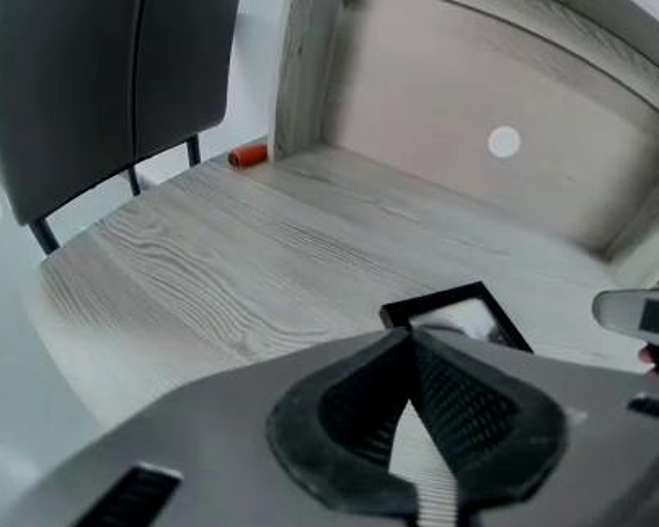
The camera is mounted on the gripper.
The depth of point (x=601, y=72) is 131 mm.
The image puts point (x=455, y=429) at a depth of 75 mm.
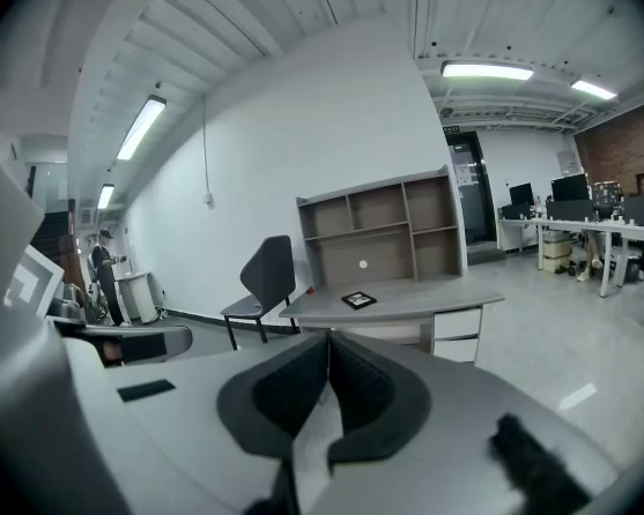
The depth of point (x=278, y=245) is 997 mm.
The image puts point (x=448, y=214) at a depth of 841 mm.
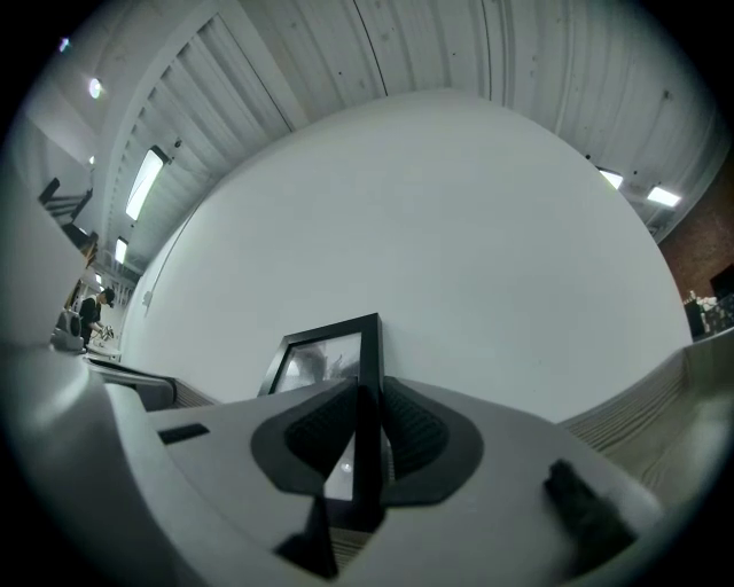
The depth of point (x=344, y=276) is 200 mm.
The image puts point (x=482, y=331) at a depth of 135 mm.
